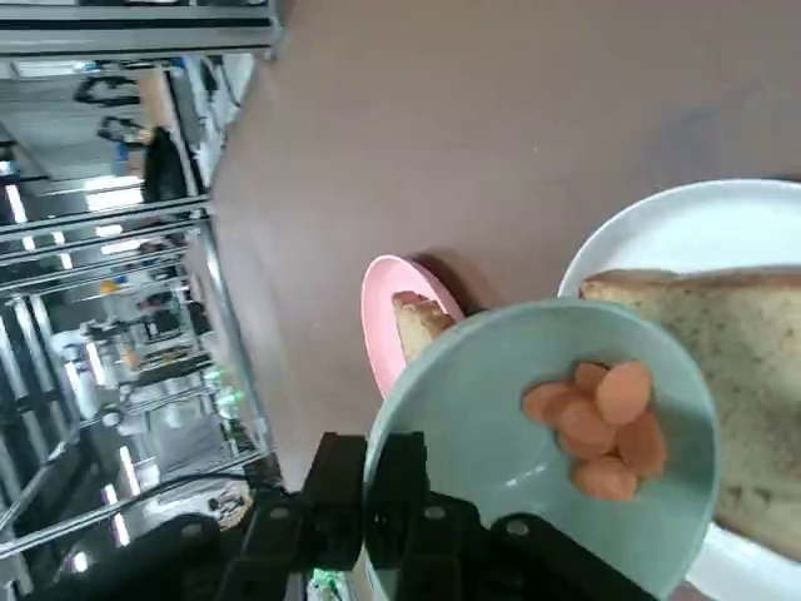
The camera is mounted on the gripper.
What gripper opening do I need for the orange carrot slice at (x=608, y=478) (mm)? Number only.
14
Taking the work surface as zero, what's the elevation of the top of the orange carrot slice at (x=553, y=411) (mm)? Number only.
91
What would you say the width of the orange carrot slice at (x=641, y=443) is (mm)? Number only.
15
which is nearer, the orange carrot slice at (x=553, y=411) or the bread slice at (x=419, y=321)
orange carrot slice
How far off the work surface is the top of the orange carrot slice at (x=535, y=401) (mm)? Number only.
95
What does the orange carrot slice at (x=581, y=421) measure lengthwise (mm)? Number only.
20
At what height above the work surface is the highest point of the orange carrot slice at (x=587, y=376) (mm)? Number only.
79
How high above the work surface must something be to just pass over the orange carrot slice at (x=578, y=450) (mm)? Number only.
86
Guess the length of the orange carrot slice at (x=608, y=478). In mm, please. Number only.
23
